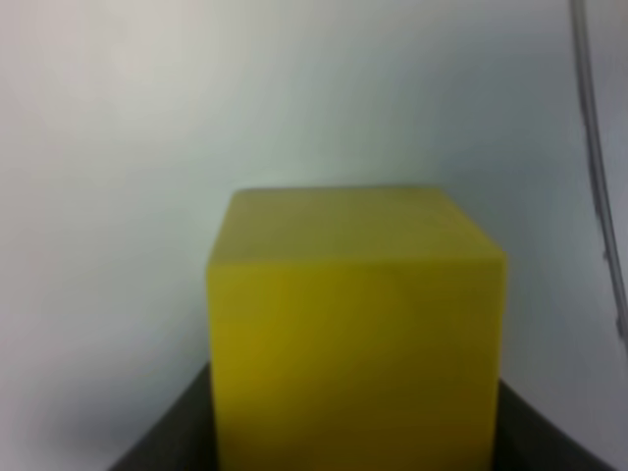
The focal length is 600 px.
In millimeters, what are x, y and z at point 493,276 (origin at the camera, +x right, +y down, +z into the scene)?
(27, 6, 93)

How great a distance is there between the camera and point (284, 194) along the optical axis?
0.122 metres

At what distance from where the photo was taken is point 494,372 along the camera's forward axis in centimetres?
9.8

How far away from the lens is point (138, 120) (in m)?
0.117

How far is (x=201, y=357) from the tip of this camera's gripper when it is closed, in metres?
0.031

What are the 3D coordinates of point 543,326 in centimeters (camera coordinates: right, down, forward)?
(5.1, 2.0, 13.5)

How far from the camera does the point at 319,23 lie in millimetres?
115

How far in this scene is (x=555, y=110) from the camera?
0.402ft

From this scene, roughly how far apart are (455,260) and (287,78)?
0.050 m

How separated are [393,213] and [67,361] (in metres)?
0.078

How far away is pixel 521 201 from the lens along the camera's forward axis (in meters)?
0.127

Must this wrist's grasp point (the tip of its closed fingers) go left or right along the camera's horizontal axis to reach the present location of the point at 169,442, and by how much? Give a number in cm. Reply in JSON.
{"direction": "left", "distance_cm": 2.6}

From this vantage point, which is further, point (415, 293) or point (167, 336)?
point (167, 336)

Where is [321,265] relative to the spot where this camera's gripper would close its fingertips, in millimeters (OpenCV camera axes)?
(-2, -25, -28)

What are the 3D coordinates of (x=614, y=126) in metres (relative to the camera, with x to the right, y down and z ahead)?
(0.061, -0.023, 0.124)

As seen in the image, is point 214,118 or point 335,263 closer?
point 335,263

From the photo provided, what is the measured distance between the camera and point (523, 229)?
0.421ft

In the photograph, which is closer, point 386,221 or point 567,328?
point 386,221

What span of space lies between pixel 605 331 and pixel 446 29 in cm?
7.5

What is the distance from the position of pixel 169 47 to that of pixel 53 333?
6.5cm

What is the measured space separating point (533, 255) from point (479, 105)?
3.5 centimetres

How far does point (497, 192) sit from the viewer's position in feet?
0.413

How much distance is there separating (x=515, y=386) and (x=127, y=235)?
0.093 m

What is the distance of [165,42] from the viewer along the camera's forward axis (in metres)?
0.114
